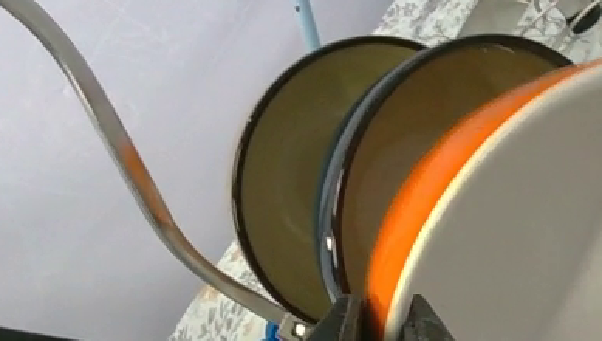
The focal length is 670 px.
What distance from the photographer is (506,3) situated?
0.389 m

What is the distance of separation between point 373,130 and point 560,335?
8.0cm

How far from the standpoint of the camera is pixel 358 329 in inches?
5.00

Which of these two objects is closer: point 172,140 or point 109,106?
point 109,106

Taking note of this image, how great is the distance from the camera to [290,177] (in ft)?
0.879

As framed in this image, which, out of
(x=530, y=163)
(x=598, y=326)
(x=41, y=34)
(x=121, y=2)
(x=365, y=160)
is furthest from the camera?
(x=121, y=2)

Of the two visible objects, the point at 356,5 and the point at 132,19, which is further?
the point at 356,5

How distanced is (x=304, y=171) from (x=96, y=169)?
1.571 ft

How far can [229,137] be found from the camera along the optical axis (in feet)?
2.434

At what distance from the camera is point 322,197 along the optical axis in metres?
0.211

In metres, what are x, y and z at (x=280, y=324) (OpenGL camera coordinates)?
(-0.010, -0.079, -0.342)

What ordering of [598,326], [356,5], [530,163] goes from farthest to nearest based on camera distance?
[356,5] > [598,326] > [530,163]

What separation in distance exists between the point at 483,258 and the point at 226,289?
0.197m

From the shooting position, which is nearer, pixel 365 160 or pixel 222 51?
pixel 365 160

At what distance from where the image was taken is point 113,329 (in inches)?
28.38

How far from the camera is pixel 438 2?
2.110ft

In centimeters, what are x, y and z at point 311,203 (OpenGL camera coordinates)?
(0.5, -1.4, -27.0)

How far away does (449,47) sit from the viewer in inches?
8.32

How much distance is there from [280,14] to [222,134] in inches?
5.67

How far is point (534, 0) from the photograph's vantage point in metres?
0.391

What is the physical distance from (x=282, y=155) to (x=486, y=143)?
0.153m

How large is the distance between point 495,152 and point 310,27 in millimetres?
459

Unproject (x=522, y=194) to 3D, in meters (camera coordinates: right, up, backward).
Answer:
(0.054, -0.006, -0.157)
